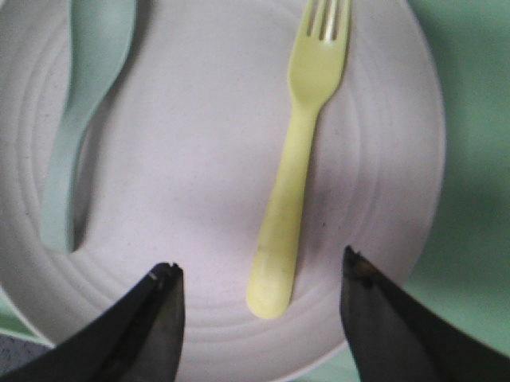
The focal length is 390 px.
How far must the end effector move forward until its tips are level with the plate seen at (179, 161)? 99 mm
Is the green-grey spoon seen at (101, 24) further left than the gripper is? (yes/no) Yes
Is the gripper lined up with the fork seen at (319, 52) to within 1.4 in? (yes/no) No
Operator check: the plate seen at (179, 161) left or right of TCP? Left
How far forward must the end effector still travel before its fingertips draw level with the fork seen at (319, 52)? 100 mm
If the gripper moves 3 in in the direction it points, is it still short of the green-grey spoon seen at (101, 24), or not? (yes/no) Yes
